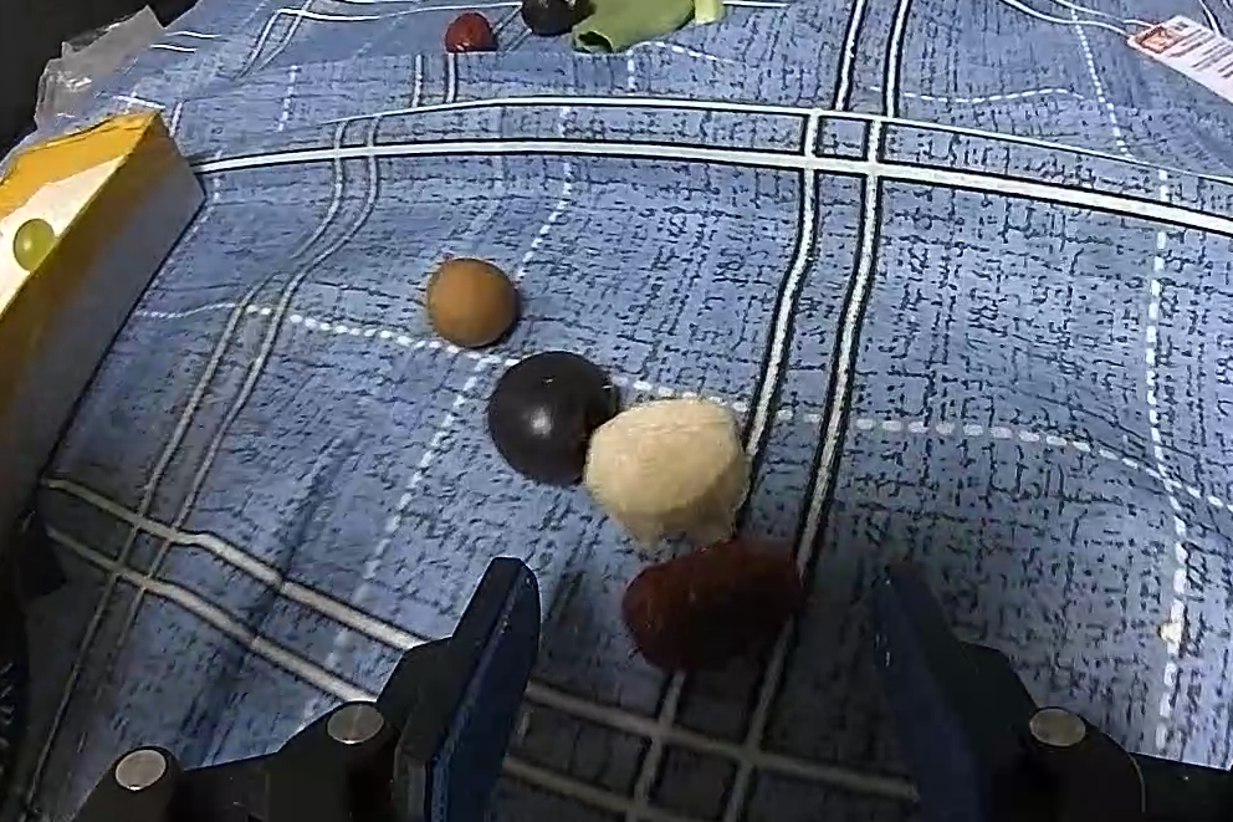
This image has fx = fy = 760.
Q1. Using a heat-style depth colormap where near is light and far is dark, would the red date or the dark red lychee be the lighter patch? Answer the red date or the dark red lychee.
A1. the dark red lychee

Q2. Someone named the side of the dark red lychee that the brown round fruit located at (x=471, y=301) is on and got it right. Which side did they name, left or right?
A2. left

Q3. To stack the red date on top of the dark red lychee, which way across the picture must the red date be moved, left or right?
A3. right

Q4. Which way do you tap the brown round fruit located at (x=471, y=301), left or right in this view, to close the gap between it and the pale fuzzy chunk?
A4. right

